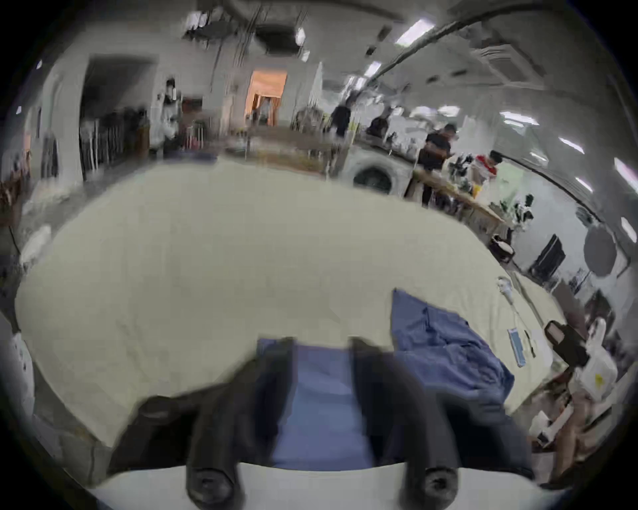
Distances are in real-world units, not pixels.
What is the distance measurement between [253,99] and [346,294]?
6.546m

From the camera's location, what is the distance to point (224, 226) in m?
0.408

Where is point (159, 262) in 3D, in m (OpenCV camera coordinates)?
(-0.307, 0.012, 0.280)

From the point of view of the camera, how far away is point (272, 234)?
438 millimetres

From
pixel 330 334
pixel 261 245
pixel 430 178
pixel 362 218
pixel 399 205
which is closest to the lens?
pixel 330 334

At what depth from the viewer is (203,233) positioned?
37.1 centimetres

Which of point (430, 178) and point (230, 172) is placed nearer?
point (230, 172)

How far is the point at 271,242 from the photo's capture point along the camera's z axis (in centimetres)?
41.4

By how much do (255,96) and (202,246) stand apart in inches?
255.42

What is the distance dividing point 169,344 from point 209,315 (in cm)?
8.0

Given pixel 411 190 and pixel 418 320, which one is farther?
pixel 411 190

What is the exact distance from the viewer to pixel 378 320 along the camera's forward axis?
13.24 inches

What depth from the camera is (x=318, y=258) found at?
0.420m

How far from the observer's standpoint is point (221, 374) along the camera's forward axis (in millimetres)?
198

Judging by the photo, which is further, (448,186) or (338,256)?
(448,186)

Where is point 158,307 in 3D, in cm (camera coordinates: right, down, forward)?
(-25.9, 8.4, 22.5)

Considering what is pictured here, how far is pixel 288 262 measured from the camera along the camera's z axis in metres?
0.385

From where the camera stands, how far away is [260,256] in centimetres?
37.4

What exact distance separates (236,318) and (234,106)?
6.781 metres

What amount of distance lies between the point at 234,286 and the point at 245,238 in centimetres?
13.3

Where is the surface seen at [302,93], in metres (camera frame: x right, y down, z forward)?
(-0.519, -4.924, 4.339)

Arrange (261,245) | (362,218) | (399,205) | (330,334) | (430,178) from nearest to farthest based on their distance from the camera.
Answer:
(330,334) → (261,245) → (362,218) → (399,205) → (430,178)

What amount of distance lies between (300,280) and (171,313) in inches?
9.46
